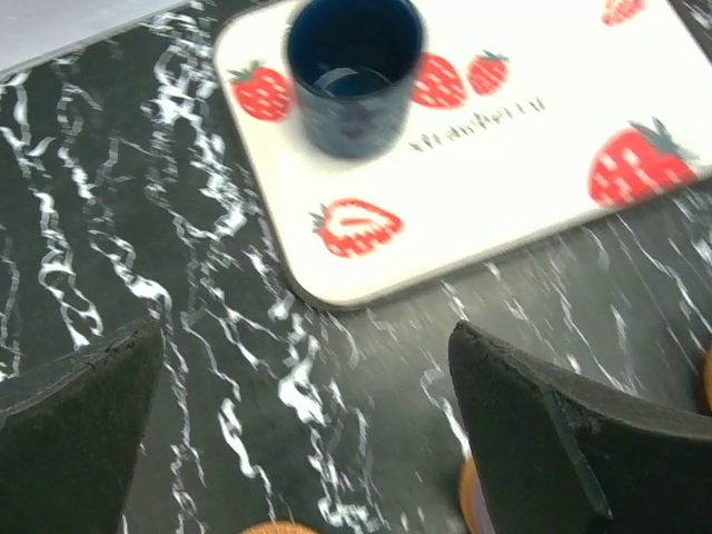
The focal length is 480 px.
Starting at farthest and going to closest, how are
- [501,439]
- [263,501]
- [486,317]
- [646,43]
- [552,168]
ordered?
[646,43] > [552,168] > [486,317] > [263,501] > [501,439]

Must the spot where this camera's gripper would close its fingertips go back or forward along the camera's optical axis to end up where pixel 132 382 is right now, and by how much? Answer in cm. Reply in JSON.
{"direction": "back", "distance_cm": 3.0}

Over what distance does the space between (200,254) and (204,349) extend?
7.2 centimetres

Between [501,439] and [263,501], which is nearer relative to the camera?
[501,439]

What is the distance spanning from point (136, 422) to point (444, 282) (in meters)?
0.261

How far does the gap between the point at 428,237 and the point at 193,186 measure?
185mm

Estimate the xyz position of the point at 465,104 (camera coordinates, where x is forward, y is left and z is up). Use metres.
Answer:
(0.382, -0.084, 0.126)

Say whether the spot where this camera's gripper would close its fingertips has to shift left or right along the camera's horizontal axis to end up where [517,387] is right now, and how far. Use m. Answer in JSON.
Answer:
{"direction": "right", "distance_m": 0.050}

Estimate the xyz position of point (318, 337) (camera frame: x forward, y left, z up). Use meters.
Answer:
(0.341, 0.027, -0.050)

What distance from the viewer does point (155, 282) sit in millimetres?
350

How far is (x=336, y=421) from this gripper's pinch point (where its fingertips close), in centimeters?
19.9

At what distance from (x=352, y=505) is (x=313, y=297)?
0.140 m

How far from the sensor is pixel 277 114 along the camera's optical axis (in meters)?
0.378

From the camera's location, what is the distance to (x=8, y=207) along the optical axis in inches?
14.28

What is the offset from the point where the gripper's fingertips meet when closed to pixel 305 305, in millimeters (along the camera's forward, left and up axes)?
(198, 21, -9)

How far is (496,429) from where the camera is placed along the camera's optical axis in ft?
0.374

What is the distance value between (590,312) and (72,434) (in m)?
0.337

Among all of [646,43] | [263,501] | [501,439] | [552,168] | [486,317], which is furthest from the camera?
[646,43]

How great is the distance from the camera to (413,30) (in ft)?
1.019

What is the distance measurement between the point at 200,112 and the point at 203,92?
0.061 feet

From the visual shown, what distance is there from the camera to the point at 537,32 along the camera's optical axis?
0.397 m

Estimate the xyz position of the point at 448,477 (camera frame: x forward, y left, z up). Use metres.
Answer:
(0.320, -0.060, -0.139)

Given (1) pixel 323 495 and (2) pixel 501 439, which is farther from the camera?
(1) pixel 323 495

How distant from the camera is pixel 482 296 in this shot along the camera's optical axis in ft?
1.145

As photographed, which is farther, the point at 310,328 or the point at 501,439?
the point at 310,328

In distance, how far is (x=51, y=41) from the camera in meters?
0.400

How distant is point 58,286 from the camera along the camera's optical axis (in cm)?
34.8
